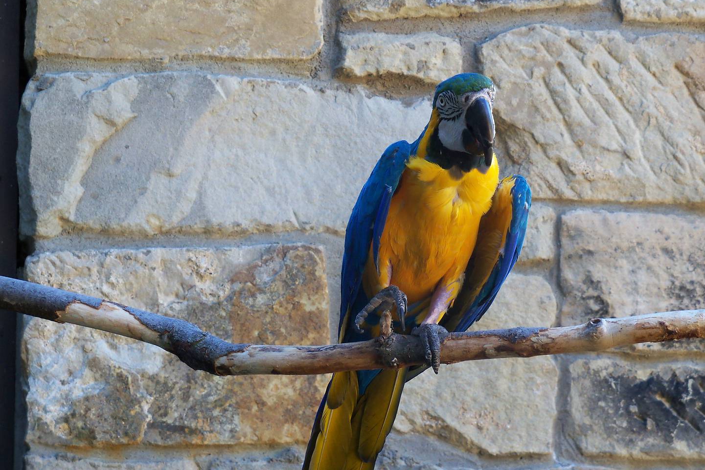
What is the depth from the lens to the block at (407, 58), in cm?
296.9
